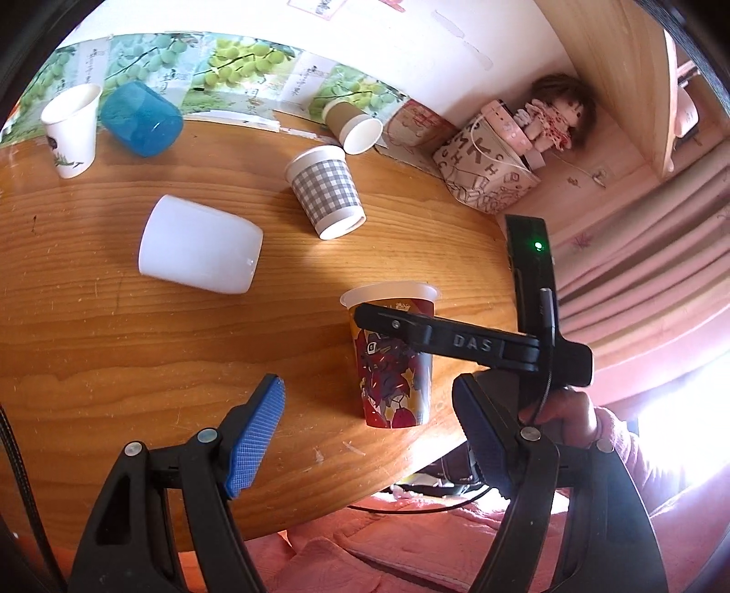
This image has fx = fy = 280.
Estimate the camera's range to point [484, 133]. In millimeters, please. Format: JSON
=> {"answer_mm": 450}
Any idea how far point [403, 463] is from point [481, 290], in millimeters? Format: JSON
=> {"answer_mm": 325}
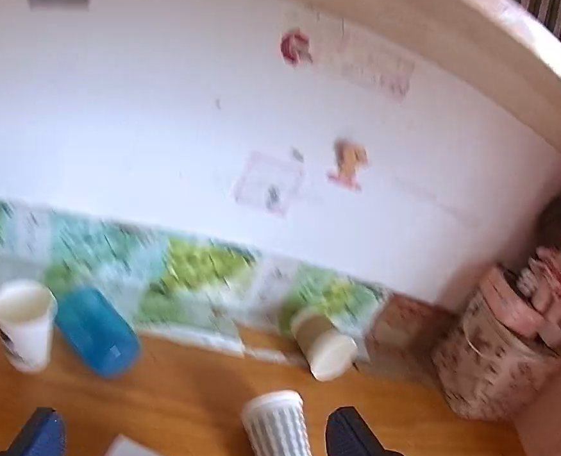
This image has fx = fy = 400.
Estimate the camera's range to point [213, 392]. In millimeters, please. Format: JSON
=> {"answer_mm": 438}
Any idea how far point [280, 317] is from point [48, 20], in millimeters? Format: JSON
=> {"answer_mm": 540}
